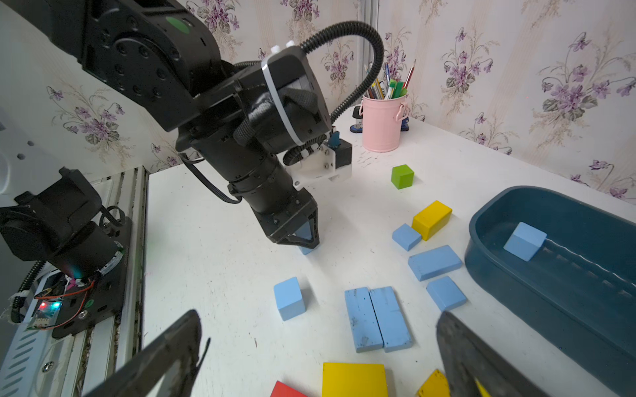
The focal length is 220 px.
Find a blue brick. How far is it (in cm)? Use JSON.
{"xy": [365, 330], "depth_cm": 24.4}
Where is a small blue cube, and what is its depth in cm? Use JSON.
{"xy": [290, 303], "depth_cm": 25.6}
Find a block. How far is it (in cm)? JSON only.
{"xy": [396, 336], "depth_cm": 23.7}
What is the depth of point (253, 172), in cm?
22.1
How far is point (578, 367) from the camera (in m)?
0.216
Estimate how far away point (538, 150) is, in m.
0.471
